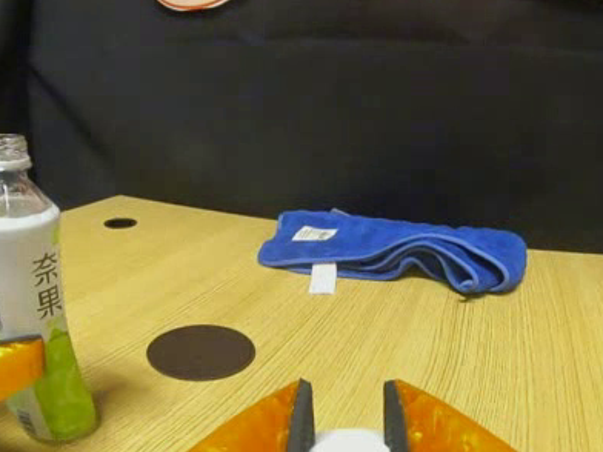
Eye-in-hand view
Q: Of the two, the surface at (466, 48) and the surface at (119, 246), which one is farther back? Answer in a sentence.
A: Between the surface at (466, 48) and the surface at (119, 246), the object deeper in the scene is the surface at (119, 246).
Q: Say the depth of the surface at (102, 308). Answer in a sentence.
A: The distance from the camera to the surface at (102, 308) is 46.3 centimeters.
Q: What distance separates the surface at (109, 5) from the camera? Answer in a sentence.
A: The estimated depth of the surface at (109, 5) from the camera is 74.8 centimeters.
